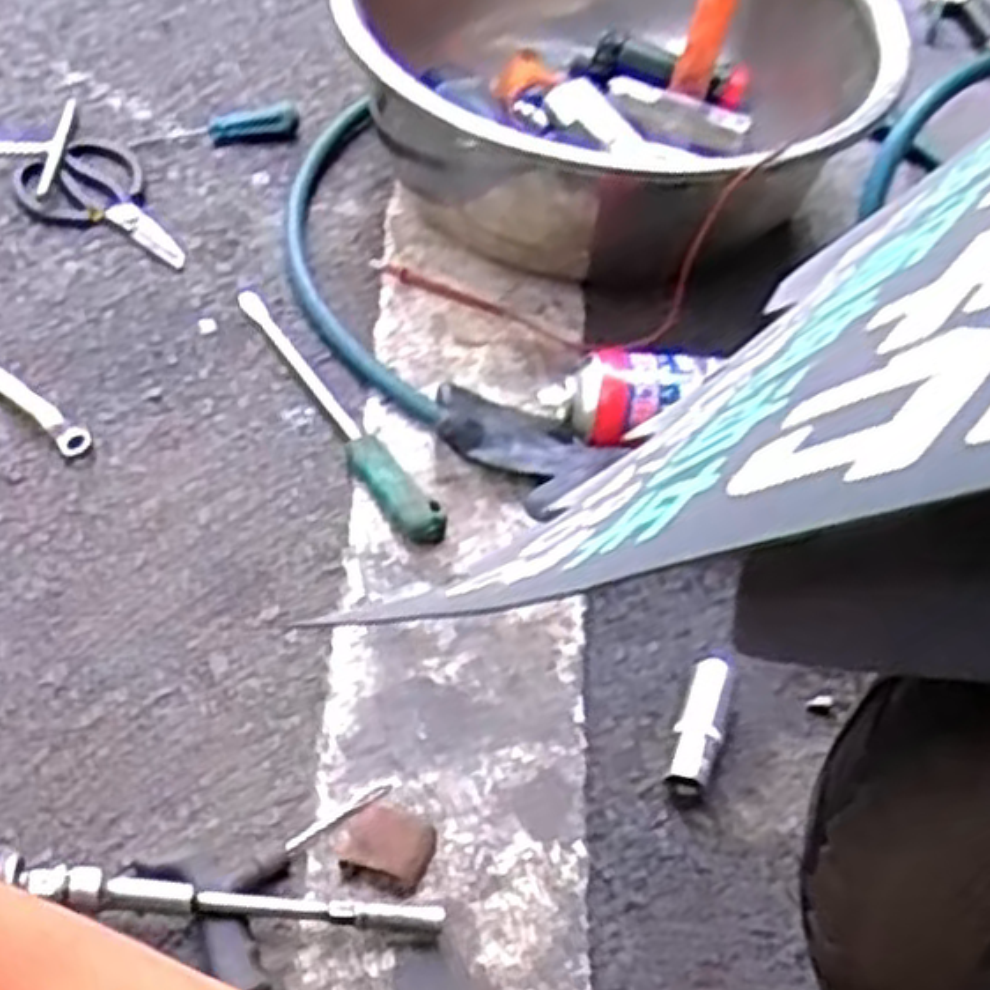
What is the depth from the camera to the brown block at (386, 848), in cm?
65.2
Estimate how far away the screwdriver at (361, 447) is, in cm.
83.5
